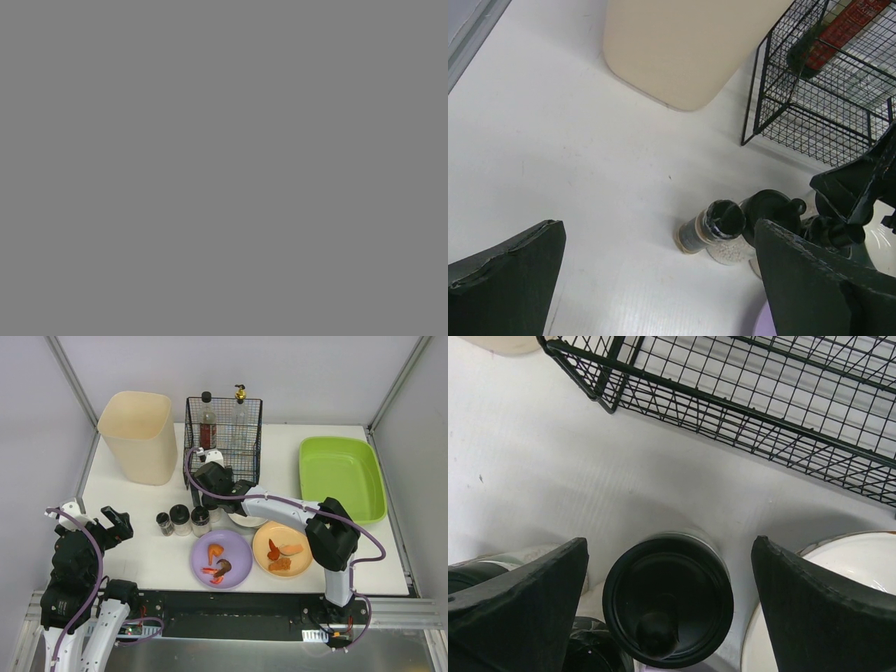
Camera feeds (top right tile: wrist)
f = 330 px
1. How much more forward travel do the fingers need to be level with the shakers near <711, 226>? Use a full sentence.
Counting only the direction the gripper points, the shakers near <711, 226> is ahead of the jaw tips by 0.093 meters.
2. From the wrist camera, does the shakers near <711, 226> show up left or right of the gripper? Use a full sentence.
Relative to the gripper, the shakers near <711, 226> is on the right.
